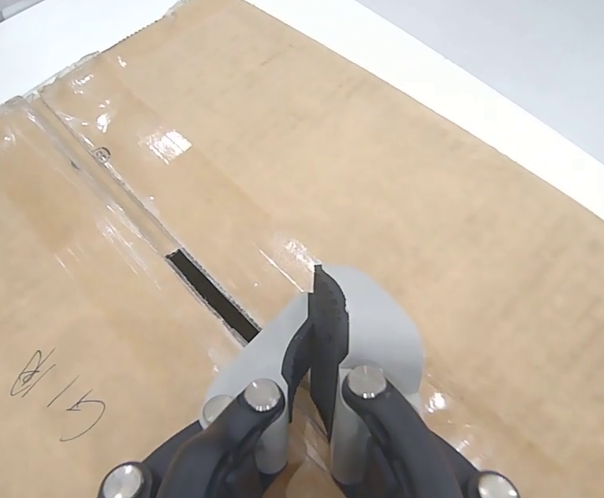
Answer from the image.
Q1. Camera distance of the point at (435,161) in cm? Digits only.
A1. 15.4

Q2. Give an estimate of the distance between the point at (386,60) and the point at (565,184). (in cm) Digits only.
A2. 23.2

Q3. what is distance between the point at (334,304) and the point at (435,161)
(in cm) Digits only.
A3. 9.0

